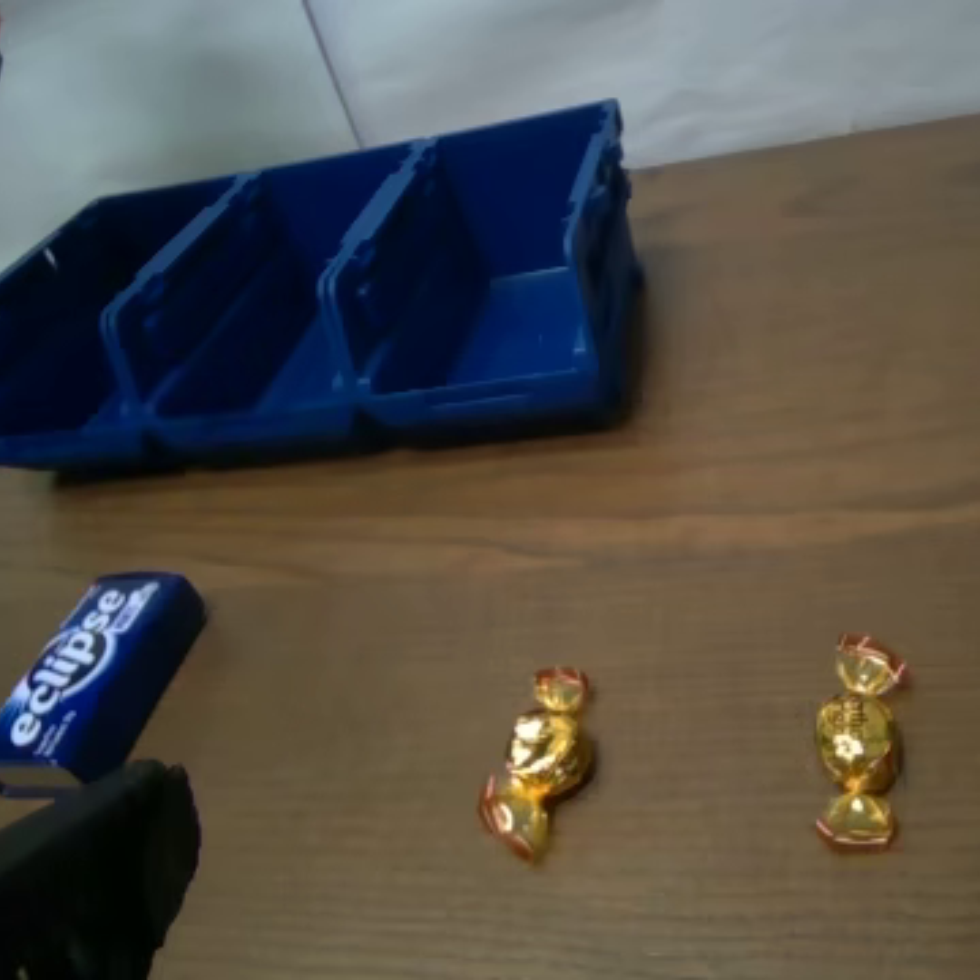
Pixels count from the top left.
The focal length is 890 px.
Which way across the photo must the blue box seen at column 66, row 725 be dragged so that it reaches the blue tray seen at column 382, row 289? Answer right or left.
Right

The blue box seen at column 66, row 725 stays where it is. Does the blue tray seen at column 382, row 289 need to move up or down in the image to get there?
Down

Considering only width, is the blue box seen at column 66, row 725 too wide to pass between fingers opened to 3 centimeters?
Yes

